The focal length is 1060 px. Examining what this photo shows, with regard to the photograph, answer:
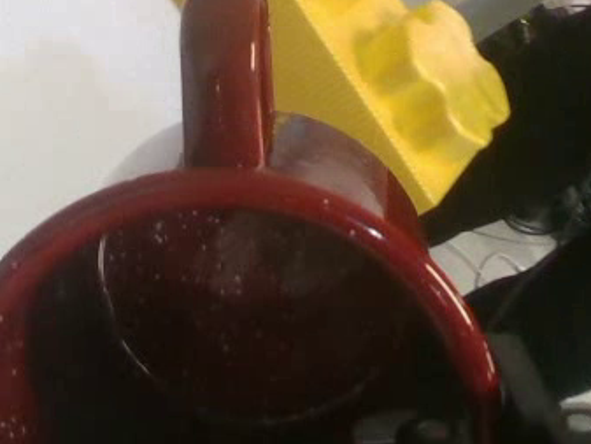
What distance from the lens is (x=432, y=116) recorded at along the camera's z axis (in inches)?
32.18

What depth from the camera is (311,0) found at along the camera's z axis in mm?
811

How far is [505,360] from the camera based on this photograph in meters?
0.170

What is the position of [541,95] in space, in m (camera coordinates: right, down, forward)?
(0.224, -0.115, 0.974)

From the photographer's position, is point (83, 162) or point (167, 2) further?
point (167, 2)

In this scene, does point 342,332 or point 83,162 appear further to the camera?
point 83,162

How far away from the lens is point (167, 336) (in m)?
0.223

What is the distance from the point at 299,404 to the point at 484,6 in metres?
1.111

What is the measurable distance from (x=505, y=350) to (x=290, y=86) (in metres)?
0.664

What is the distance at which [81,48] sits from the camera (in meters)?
0.474

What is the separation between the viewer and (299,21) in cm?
80.1

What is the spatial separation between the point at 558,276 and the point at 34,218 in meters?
0.651

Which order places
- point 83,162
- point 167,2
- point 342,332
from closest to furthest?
point 342,332, point 83,162, point 167,2

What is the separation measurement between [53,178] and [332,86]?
41.1cm

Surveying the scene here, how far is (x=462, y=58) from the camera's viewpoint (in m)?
0.855

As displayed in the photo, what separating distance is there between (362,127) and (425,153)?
0.182 feet

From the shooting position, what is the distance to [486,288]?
1.034 m

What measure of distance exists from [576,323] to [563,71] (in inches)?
8.94

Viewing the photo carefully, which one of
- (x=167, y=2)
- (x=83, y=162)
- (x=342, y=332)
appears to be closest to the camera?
(x=342, y=332)

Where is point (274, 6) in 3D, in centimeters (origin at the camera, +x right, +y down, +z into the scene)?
(-1.6, -16.4, 80.5)

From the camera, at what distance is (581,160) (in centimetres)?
97.3

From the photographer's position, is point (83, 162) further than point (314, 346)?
Yes

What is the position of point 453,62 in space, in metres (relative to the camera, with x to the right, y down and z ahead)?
(0.125, -0.126, 0.840)
